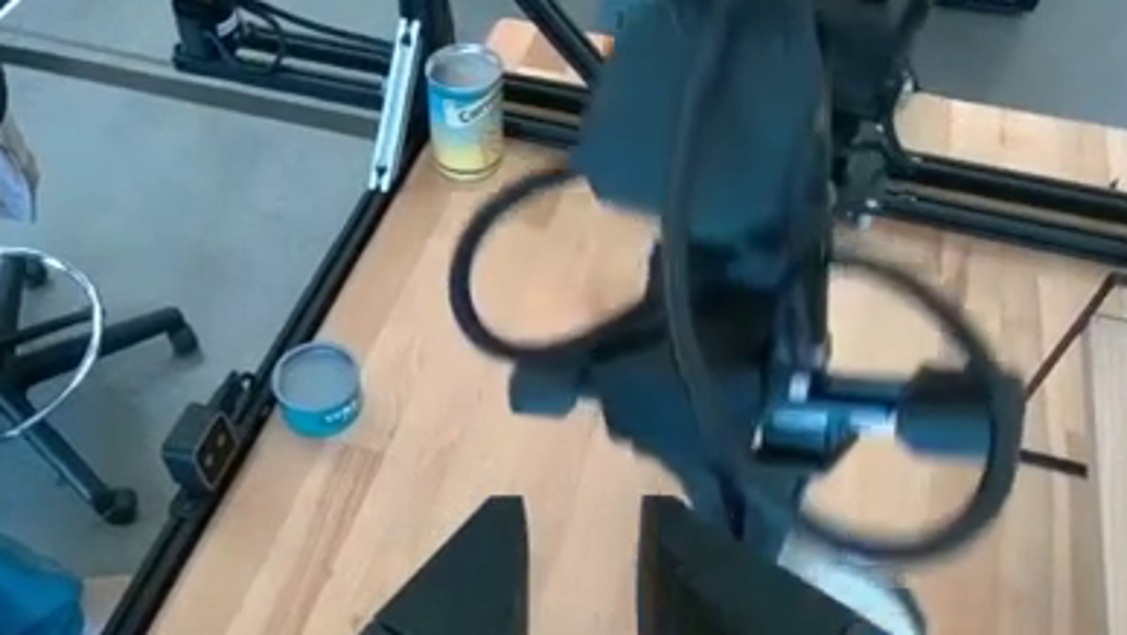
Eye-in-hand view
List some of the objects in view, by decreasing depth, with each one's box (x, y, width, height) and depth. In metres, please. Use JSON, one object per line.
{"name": "blue tin can", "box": [425, 44, 79, 137], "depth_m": 0.802}
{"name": "blue tin can", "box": [271, 341, 90, 96], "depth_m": 0.695}

